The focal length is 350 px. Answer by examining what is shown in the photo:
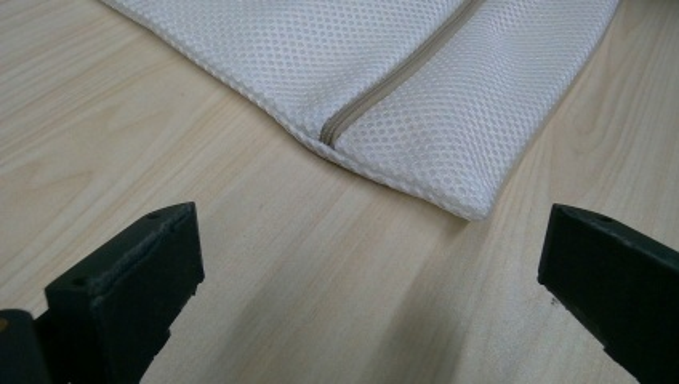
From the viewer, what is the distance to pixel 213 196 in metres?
0.14

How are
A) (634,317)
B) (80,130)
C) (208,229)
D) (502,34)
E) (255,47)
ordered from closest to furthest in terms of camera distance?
(634,317)
(208,229)
(80,130)
(255,47)
(502,34)

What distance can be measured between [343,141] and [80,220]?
0.11 m

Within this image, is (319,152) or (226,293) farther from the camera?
(319,152)

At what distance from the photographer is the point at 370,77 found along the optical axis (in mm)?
178

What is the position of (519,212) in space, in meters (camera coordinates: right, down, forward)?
(0.075, 0.009, 0.142)

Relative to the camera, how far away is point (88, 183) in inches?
5.40

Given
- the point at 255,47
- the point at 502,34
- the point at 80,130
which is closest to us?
the point at 80,130

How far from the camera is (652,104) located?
7.12 inches

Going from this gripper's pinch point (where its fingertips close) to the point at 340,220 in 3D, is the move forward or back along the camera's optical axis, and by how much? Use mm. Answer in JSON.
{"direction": "forward", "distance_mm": 23}

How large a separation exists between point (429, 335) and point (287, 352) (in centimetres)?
4.7

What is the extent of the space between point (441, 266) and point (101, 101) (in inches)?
6.54

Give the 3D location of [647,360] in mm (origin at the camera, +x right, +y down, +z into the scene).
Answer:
(57, 31, 64)

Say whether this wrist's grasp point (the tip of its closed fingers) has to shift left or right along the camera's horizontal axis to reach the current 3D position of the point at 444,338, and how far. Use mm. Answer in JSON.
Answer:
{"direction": "right", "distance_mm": 25}

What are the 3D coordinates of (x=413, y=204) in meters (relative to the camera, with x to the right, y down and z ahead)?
(0.031, 0.005, 0.141)

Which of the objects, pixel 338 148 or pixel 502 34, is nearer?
pixel 338 148

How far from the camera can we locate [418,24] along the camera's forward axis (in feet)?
0.67

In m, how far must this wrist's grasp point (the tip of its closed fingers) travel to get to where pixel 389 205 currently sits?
0.03

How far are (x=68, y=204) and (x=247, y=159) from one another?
0.07 m

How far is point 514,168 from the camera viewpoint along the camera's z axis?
6.02 inches

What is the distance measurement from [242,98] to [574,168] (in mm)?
156

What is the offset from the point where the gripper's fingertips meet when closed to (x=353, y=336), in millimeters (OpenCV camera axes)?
(-6, 41, 1)

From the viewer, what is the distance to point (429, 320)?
117 mm

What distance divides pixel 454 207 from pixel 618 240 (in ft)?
0.24

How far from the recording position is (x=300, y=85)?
0.563 feet

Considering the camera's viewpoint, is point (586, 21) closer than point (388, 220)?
No

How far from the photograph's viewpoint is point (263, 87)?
169 millimetres
